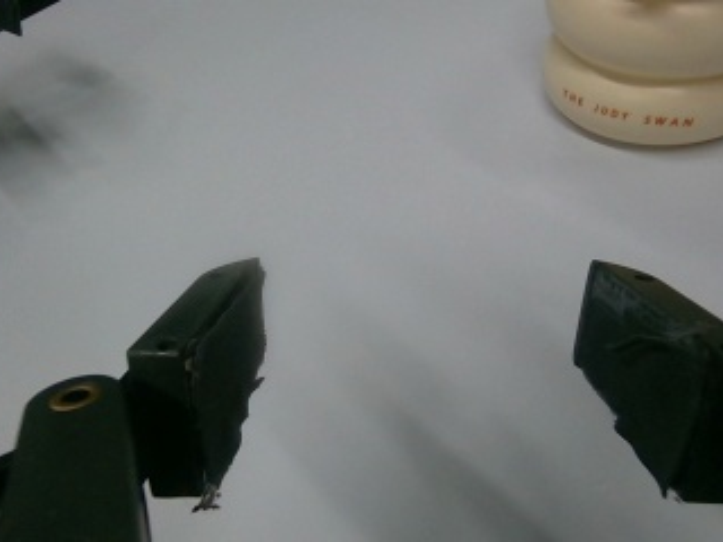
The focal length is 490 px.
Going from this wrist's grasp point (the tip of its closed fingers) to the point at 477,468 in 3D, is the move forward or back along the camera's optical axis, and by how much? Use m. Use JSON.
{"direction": "forward", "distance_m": 0.042}

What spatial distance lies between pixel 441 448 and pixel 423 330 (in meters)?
0.044

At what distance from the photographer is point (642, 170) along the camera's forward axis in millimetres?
208

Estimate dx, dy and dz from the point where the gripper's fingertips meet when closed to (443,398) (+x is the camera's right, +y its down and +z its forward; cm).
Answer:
(1.7, 3.8, 5.8)

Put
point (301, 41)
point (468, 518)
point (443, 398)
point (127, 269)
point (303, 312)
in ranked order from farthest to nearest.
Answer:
point (301, 41), point (127, 269), point (303, 312), point (443, 398), point (468, 518)

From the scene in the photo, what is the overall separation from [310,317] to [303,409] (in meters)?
0.039

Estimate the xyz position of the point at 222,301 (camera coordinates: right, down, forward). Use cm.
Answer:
(-2.3, 0.5, 8.2)

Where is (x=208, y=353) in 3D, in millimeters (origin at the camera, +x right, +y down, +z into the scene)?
(-23, 12, 73)

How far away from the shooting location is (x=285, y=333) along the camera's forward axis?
0.201 metres

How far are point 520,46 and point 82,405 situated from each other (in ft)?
0.963

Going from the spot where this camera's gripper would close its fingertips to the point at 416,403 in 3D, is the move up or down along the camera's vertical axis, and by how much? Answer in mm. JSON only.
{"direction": "down", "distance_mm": 40}

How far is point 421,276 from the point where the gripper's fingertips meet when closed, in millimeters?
91

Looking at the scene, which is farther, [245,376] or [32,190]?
[32,190]

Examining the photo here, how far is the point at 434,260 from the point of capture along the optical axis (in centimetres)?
20.5

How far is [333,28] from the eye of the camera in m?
0.346

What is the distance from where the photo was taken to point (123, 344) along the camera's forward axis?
0.716 ft

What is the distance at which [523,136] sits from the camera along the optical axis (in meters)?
0.237

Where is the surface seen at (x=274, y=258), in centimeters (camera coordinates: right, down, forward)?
(-4.0, -0.6, 22.7)

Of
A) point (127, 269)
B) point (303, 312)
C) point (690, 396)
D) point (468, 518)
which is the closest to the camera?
point (690, 396)

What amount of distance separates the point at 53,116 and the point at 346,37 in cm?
22.3

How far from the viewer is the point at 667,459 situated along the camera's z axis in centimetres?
7.2

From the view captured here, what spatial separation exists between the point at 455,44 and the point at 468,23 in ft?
0.077

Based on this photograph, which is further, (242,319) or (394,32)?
(394,32)

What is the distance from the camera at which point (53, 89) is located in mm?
391

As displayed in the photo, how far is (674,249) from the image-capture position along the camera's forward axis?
182 millimetres

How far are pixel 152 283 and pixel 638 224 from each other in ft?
0.708

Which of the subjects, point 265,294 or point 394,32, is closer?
point 265,294
